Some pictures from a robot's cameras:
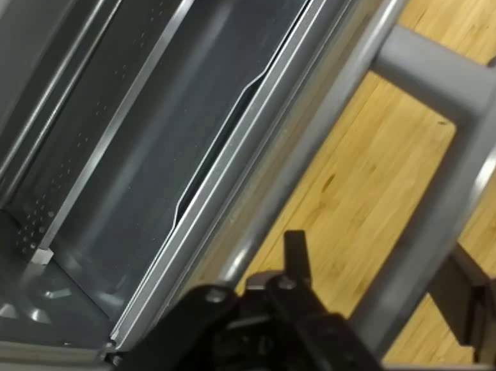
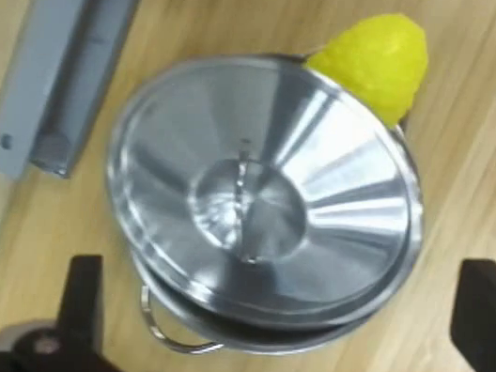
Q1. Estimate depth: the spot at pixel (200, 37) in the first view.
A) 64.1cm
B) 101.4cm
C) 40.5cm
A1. C)

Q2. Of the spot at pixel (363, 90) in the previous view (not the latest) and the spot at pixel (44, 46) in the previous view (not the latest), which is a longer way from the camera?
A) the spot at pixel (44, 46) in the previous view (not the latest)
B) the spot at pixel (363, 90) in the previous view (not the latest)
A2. A)

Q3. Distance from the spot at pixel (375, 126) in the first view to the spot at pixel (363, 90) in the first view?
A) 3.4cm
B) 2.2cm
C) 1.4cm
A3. A)

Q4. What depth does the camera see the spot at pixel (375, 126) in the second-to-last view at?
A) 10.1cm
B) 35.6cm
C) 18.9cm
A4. B)

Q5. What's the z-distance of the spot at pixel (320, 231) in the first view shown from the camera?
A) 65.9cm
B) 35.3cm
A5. B)

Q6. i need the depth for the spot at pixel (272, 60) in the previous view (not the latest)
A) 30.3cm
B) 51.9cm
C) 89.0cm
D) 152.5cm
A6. A)

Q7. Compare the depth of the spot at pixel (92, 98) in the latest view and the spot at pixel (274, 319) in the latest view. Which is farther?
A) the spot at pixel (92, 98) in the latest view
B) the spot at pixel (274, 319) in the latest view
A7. A)

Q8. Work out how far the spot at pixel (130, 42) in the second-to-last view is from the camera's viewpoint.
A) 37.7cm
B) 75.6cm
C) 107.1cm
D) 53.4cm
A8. A)

